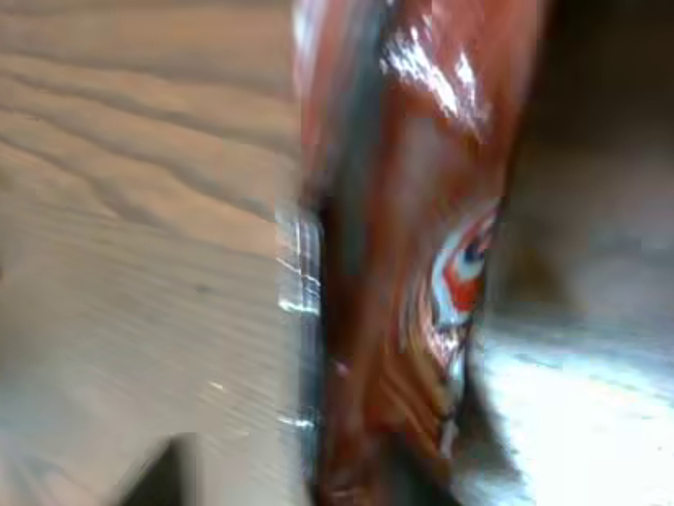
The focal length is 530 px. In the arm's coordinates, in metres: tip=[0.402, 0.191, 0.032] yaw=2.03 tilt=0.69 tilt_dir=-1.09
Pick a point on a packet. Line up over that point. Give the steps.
Packet: pixel (414, 266)
Where the gripper would land: (389, 365)
Error right in the image ≈ 0.013 m
Error up in the image ≈ 0.037 m
Image right, in the arm's axes = (cos(yaw), sin(yaw)) = (cos(2.03), sin(2.03)) = (-0.443, 0.896)
Image up, in the arm's axes = (-sin(yaw), cos(yaw)) = (-0.896, -0.443)
Move = error right * image right + error up * image up = 0.013 * (-0.443, 0.896) + 0.037 * (-0.896, -0.443) = (-0.039, -0.005) m
Goal = tip + move = (0.402, 0.191) + (-0.039, -0.005) = (0.363, 0.186) m
Length of the move = sqrt((-0.039)^2 + (-0.005)^2) = 0.039 m
Lined up already (within 0.02 m)? 0.039 >= 0.02, so no
